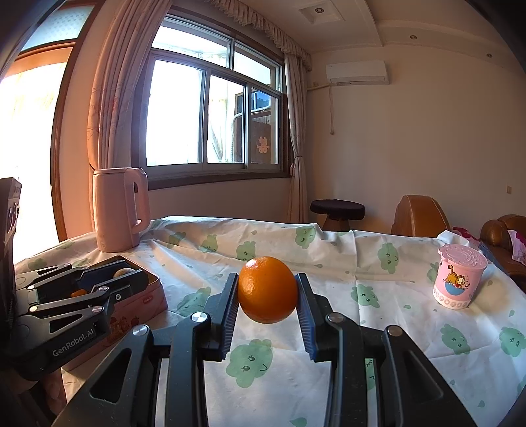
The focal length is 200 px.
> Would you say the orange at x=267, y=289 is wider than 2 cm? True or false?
true
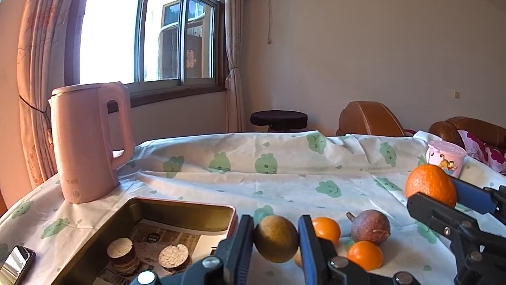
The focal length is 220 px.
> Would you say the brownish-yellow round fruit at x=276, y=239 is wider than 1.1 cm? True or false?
true
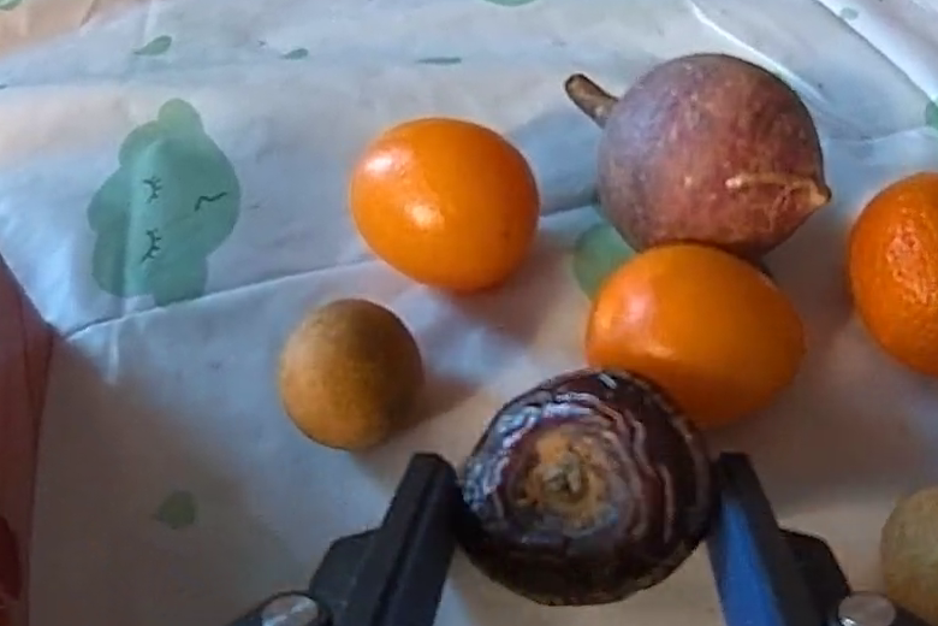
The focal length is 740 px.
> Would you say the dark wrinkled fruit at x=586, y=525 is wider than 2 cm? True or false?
true
